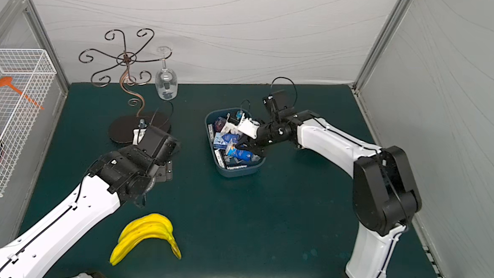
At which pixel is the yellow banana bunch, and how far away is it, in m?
(153, 225), 0.822 m
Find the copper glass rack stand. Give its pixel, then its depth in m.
(128, 59), 0.867 m
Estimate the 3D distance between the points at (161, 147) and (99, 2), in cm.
64.0
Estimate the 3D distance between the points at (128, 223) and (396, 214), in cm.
62.7
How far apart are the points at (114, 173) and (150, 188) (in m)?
0.100
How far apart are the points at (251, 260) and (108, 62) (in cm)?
66.4
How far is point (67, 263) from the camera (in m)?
0.458
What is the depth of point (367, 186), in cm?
50.9
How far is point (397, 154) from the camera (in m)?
0.530
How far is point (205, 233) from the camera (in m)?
0.857
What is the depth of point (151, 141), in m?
0.572
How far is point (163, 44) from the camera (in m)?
0.871
